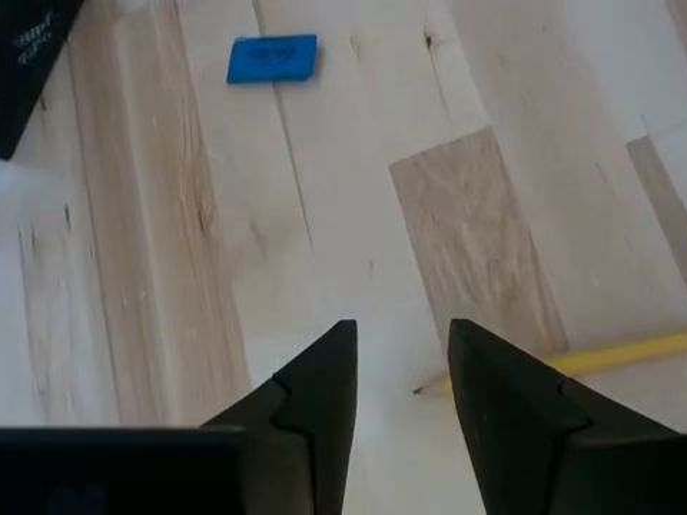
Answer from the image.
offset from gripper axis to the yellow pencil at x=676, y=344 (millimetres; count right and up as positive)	[98, -26]
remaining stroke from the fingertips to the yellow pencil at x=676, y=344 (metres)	0.044
